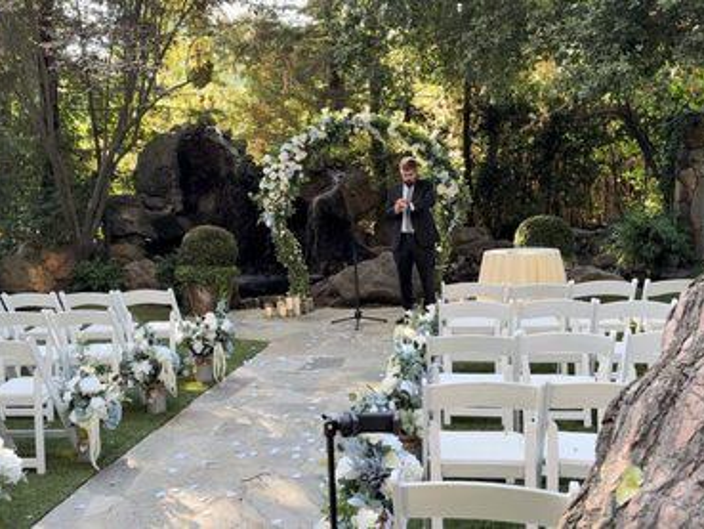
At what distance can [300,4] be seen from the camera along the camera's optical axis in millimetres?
17896

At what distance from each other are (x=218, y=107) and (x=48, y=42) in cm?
597

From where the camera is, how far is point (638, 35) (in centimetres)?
1084

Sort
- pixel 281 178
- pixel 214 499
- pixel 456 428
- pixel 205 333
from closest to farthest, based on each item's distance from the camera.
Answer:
1. pixel 214 499
2. pixel 456 428
3. pixel 205 333
4. pixel 281 178

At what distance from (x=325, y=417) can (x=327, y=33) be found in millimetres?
15514

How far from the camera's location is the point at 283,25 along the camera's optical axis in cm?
1714

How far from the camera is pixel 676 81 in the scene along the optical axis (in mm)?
14183

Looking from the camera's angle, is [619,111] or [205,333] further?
[619,111]

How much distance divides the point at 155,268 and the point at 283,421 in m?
8.70

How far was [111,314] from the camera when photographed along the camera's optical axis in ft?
21.8

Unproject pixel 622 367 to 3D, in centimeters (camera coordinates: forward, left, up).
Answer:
(469, -138, -53)

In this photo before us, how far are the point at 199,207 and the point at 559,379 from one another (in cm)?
1191

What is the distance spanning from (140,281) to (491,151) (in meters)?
7.72

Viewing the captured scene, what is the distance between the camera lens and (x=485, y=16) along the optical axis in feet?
42.9

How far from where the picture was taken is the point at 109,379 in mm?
5717

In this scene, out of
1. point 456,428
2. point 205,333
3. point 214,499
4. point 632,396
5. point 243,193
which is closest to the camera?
point 632,396

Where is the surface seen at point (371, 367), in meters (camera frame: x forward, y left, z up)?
(8.49, -0.18, -0.95)

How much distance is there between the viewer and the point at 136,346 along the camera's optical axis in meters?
6.53

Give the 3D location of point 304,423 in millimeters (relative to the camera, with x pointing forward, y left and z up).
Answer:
(6348, 331, -1098)

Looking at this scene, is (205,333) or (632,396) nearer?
(632,396)

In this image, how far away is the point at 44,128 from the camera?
1434 cm

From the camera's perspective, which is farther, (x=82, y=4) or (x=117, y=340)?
(x=82, y=4)

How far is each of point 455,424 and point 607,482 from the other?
4.35 m
